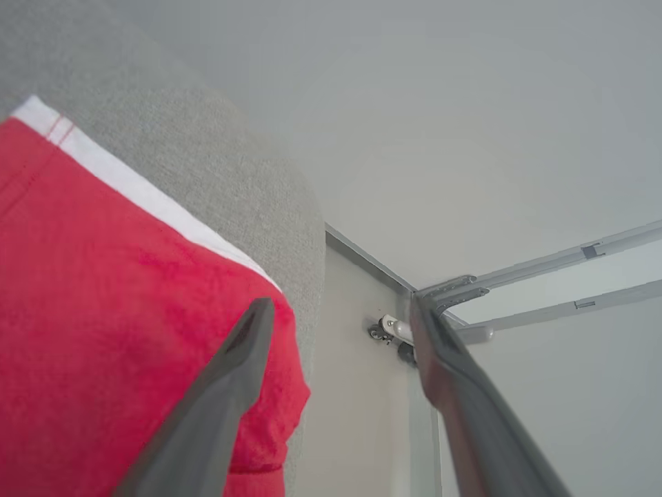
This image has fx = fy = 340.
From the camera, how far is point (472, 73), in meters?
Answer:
Roughly 0.451m from the viewpoint.
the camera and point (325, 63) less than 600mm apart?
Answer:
Yes
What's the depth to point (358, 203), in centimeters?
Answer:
Roughly 69.7cm.
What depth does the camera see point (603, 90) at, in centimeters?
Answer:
Approximately 44.3cm.
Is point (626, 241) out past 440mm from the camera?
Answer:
Yes
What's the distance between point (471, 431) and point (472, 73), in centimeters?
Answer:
Around 50.1cm, point to point.
